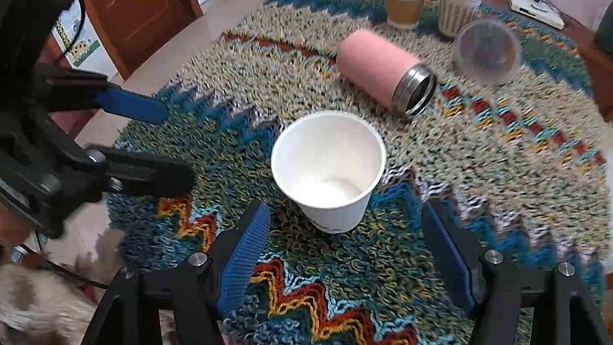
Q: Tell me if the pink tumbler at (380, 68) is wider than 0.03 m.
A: yes
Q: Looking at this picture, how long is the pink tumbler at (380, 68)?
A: I'd put the pink tumbler at (380, 68) at 0.119 m.
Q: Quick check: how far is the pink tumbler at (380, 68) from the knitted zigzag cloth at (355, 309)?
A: It comes to 0.225 m.
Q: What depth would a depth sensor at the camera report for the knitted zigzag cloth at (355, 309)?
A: About 0.180 m.
